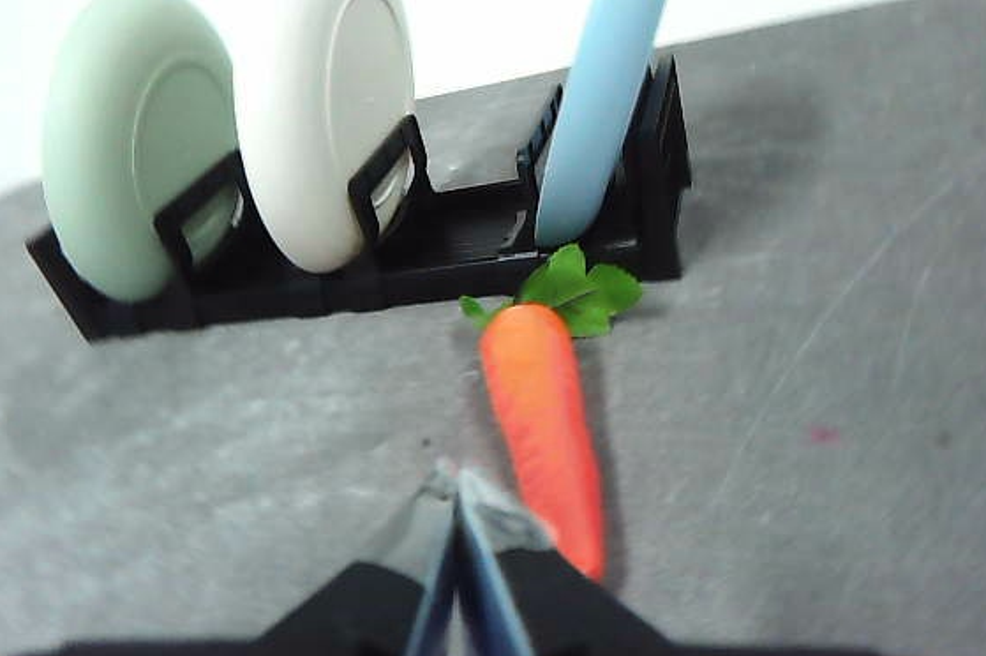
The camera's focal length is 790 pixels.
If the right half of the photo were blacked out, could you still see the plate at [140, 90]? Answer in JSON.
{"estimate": "yes"}
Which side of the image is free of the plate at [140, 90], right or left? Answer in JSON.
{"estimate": "right"}
